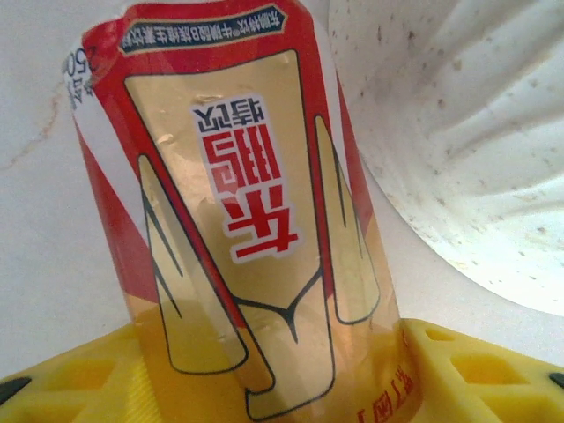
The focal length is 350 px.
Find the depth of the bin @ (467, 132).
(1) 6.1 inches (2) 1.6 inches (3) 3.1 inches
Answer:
3
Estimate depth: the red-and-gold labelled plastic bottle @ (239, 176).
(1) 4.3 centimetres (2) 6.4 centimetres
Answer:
2
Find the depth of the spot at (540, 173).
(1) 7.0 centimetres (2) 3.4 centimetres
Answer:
1
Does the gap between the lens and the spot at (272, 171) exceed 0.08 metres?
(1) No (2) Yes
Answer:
1
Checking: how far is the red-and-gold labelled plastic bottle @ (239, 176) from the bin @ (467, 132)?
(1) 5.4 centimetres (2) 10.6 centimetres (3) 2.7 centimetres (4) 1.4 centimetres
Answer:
1
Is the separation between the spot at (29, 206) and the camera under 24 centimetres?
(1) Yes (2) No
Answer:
1
